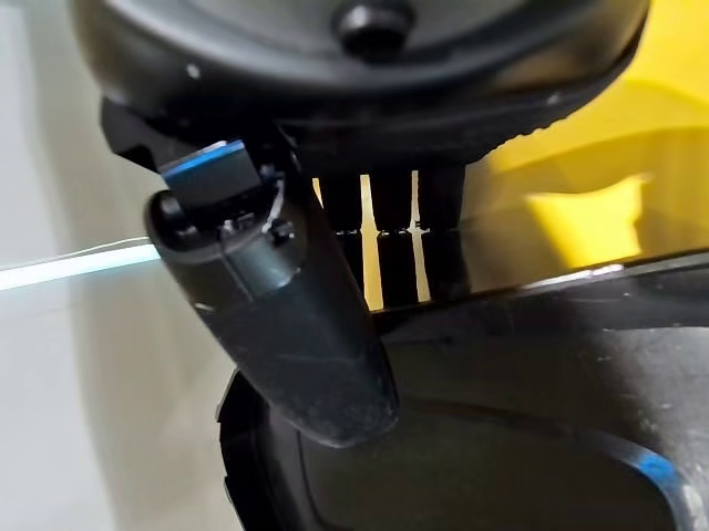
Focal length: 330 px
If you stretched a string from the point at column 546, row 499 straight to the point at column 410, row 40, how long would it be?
0.128 metres.
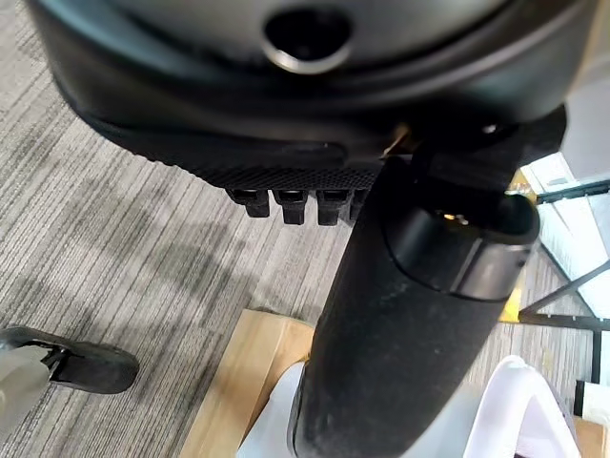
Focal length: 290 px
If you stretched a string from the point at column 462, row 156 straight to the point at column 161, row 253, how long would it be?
0.523 metres.
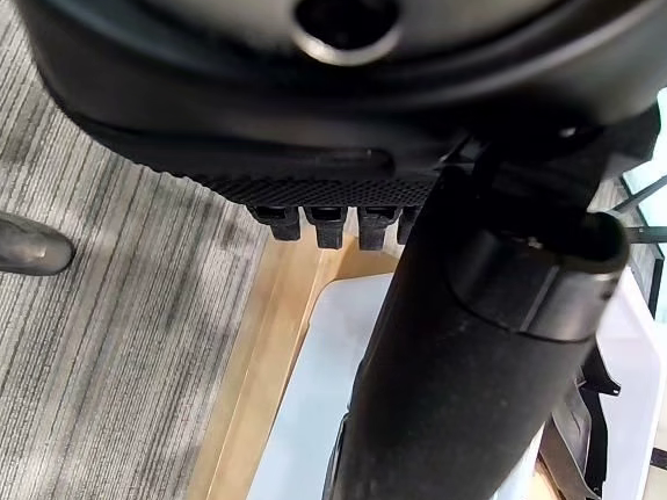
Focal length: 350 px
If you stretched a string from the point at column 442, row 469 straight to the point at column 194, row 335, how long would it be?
0.503 metres.
